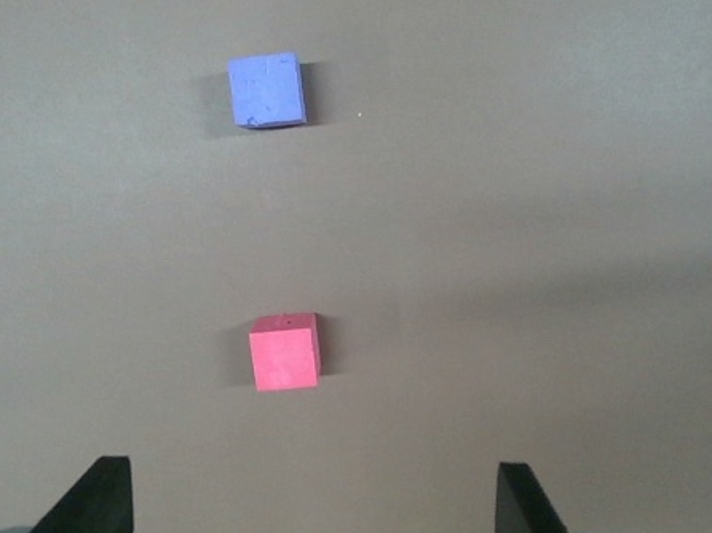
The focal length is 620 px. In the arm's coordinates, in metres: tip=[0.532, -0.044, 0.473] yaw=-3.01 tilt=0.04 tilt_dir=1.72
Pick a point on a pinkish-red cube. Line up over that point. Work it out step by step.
Pinkish-red cube: at (286, 351)
Going straight down, the gripper lands at: (344, 266)
Offset right in the image ≈ -0.057 m
Offset up in the image ≈ -0.073 m
Image right, in the arm's axes = (cos(yaw), sin(yaw)) = (cos(-3.01), sin(-3.01)) = (-0.991, -0.131)
Image up, in the arm's axes = (-sin(yaw), cos(yaw)) = (0.131, -0.991)
Move = offset right * image right + offset up * image up = -0.057 * (-0.991, -0.131) + (-0.073) * (0.131, -0.991) = (0.047, 0.080) m
Target = tip + move = (0.532, -0.044) + (0.047, 0.080) = (0.579, 0.036) m
Length of the move = sqrt(0.047^2 + 0.080^2) = 0.093 m
Lined up to begin with (within 0.02 m)? 0.093 >= 0.02, so no
